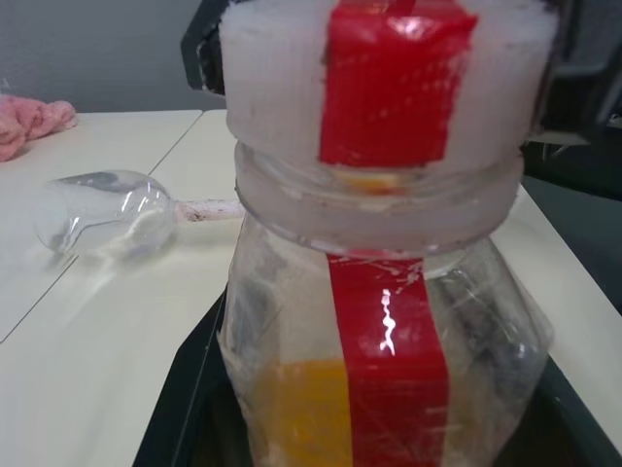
Question: I wonder if point (7, 157) is further away from the camera than point (84, 324). Write 1 for yes and 0 for no.
Answer: 1

Question: Guess how far point (149, 250) is from the lens.
Answer: Around 300 mm.

Question: Work out how far point (564, 378) is from the camera's viewpoint.
Answer: Around 65 mm.

Question: Along the viewing direction, how far away is point (179, 219)?
Answer: Around 287 mm.

Question: Please tell me the depth of point (31, 258) as seen from the camera.
Answer: Around 306 mm.

